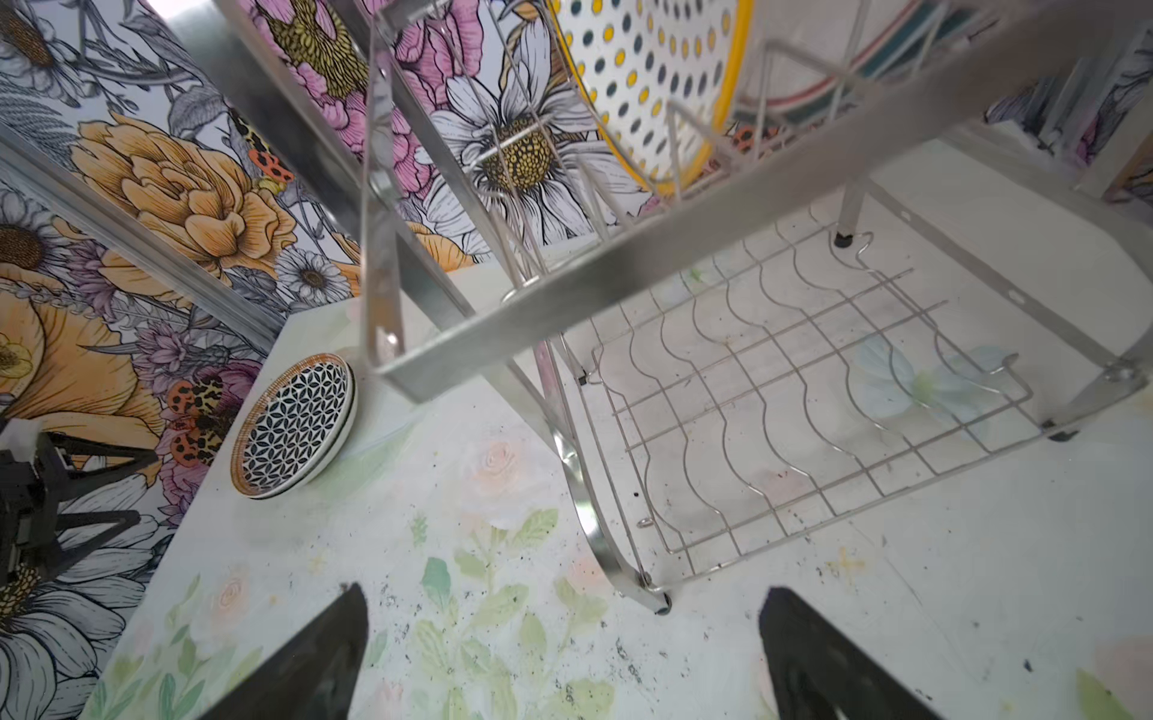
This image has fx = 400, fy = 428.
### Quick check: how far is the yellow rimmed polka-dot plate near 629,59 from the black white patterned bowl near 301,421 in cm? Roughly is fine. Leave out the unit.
61

